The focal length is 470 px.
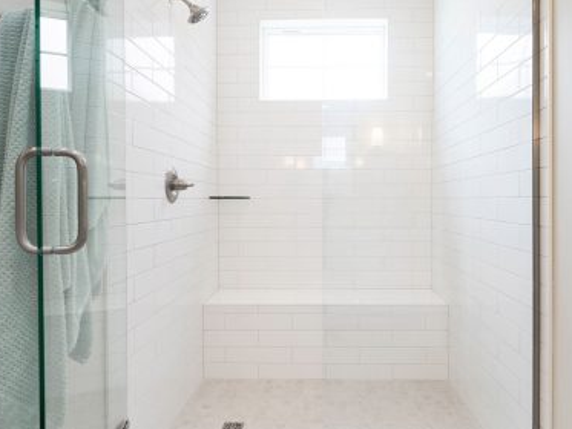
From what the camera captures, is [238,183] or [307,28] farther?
[238,183]

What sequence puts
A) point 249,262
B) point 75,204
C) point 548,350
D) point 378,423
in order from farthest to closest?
point 249,262 → point 378,423 → point 548,350 → point 75,204

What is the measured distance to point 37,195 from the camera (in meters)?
0.98

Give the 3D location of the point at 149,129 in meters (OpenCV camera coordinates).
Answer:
(-0.53, -0.33, 1.88)

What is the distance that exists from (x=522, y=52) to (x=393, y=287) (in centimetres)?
91

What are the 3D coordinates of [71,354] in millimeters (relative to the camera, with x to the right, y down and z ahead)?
(-473, 310, 1087)

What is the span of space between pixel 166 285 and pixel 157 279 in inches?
4.5

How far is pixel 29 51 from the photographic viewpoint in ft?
3.55

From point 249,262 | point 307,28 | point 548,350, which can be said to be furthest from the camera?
point 249,262

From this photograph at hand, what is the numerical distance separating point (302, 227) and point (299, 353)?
2.69 ft

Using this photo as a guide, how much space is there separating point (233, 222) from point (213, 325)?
0.70 meters

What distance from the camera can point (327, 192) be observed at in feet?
5.79

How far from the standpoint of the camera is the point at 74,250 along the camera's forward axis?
1007 millimetres

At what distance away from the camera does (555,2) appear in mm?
1343

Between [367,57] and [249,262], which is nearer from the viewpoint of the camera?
[367,57]

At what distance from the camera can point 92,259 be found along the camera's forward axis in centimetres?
116

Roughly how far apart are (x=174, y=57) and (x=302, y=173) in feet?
3.59

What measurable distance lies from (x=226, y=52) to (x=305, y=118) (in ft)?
2.18

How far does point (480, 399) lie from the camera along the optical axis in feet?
5.62

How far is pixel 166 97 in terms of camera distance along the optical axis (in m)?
2.08

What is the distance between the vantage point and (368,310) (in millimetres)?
1720

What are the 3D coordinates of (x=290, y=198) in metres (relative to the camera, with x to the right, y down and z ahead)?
(0.03, -0.10, 2.97)

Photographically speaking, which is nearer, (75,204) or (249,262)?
(75,204)
